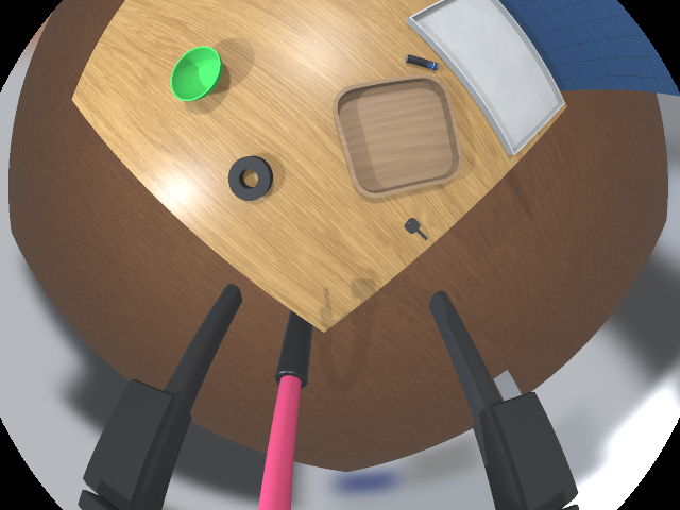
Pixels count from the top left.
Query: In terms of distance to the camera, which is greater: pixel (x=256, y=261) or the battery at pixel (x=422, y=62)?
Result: Pixel (x=256, y=261)
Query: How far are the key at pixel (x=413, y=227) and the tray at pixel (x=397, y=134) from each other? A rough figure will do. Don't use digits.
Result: Six inches
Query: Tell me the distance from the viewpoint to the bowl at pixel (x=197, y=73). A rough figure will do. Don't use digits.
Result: Ten inches
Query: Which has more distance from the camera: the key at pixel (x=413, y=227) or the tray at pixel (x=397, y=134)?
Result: The key
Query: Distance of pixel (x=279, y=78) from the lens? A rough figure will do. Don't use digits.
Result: Eleven inches
